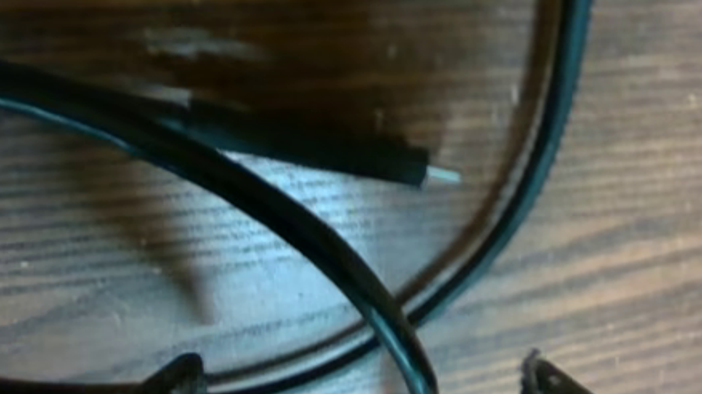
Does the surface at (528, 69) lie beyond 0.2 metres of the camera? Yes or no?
No.
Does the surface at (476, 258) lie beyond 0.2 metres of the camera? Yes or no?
No.
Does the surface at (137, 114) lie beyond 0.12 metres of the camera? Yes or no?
No.
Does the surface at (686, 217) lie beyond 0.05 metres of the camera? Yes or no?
Yes.
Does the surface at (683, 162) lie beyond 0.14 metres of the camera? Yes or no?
No.
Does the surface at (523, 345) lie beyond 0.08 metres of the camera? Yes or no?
Yes.
